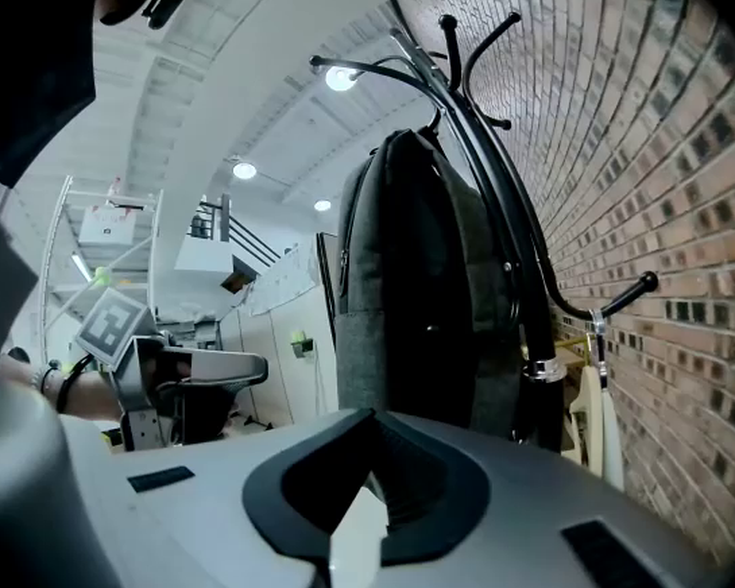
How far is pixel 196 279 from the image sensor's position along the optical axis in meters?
2.49

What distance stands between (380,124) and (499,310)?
15.657ft

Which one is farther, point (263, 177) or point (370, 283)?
point (263, 177)

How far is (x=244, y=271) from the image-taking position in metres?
2.89

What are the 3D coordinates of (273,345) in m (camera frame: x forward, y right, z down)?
(1.590, -0.789, 0.424)

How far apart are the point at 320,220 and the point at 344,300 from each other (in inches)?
206.99

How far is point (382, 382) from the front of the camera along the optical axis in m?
0.14

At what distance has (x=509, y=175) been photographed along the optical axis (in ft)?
0.59

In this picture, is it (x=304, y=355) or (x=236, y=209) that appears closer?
(x=304, y=355)

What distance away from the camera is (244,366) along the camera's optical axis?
173 millimetres

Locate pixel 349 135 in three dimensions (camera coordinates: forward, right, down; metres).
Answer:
(3.596, -0.378, -3.202)

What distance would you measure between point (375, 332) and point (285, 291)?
57.71 inches

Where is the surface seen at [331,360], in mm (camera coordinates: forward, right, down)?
(1186, -223, 402)

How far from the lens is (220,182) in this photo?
11.396 ft

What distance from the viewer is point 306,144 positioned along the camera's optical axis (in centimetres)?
350.2

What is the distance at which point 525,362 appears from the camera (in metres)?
0.17

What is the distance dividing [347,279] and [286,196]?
5.16 m

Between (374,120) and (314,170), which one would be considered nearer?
(374,120)

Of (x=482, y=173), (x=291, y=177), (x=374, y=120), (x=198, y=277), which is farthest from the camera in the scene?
(x=291, y=177)

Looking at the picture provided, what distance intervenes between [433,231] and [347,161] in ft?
15.94

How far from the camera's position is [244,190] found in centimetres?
383.3

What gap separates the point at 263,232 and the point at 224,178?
4.686 feet

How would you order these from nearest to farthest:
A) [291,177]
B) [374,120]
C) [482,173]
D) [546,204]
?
[482,173]
[546,204]
[374,120]
[291,177]
